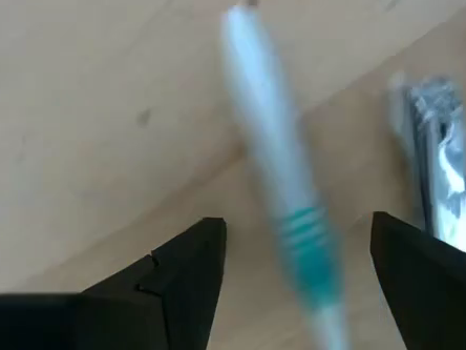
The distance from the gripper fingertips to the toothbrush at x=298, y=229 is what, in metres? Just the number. 0.009
